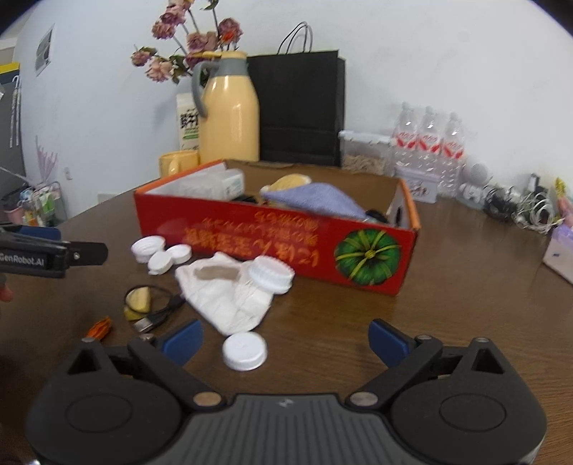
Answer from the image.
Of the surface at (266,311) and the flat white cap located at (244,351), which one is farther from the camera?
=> the surface at (266,311)
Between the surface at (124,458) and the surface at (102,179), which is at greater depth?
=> the surface at (102,179)
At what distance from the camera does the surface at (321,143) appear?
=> 0.577 metres
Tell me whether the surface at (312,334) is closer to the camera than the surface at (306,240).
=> yes
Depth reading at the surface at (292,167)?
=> 0.439 metres
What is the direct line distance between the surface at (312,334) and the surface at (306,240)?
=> 0.086 metres
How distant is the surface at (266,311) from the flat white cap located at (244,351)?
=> 0.048 metres
